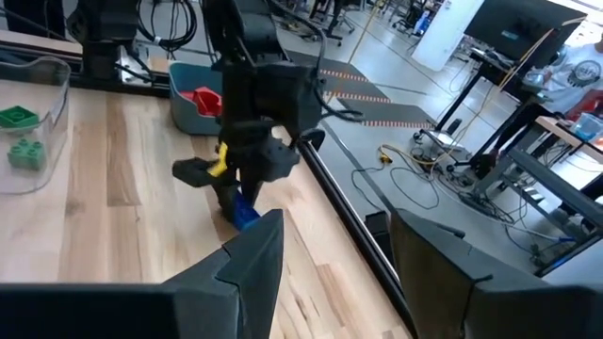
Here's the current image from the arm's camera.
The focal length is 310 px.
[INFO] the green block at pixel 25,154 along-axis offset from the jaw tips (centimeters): 24.1
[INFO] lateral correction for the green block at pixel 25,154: left
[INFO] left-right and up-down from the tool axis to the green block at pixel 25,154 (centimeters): left 33.8, down 5.0
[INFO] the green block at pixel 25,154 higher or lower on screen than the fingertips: higher
